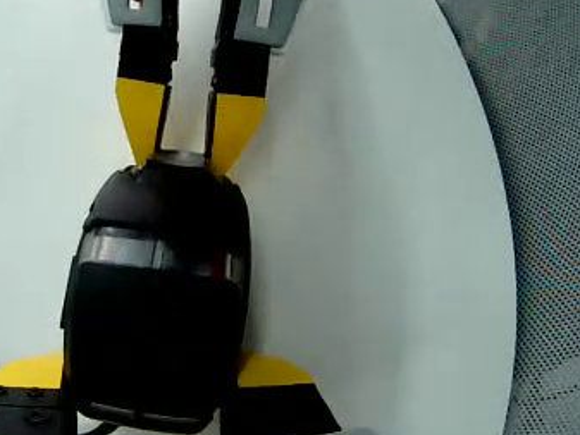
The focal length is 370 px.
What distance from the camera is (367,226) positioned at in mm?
198

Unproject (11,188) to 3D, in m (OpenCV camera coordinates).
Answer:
(-0.143, -0.012, 0.149)

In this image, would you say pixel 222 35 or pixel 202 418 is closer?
pixel 202 418

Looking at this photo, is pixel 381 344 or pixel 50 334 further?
pixel 381 344

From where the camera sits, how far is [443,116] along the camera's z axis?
0.800 ft

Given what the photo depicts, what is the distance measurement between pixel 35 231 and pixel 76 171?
0.04 meters

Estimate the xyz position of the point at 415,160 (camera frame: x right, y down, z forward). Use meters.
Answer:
(0.082, -0.033, 0.222)

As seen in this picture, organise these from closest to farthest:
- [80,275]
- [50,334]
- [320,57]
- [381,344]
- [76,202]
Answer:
1. [80,275]
2. [50,334]
3. [76,202]
4. [381,344]
5. [320,57]

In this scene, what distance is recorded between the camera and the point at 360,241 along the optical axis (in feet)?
0.64

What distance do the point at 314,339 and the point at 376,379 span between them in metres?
0.04

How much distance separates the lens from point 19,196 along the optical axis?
0.490 ft

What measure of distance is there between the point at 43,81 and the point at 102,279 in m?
0.17

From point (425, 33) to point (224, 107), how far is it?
0.743ft

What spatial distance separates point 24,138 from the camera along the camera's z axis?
15.9 centimetres

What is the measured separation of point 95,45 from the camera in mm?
189

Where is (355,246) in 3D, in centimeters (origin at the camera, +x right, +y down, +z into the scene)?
(3.5, 1.6, 19.2)

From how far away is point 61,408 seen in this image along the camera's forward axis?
66 millimetres

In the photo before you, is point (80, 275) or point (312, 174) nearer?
point (80, 275)

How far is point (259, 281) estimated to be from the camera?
0.17 metres

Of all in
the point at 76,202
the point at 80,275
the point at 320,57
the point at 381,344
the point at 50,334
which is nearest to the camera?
the point at 80,275

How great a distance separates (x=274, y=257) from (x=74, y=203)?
0.10 m

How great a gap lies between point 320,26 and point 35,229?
23.1cm

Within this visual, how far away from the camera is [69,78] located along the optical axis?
17.7cm
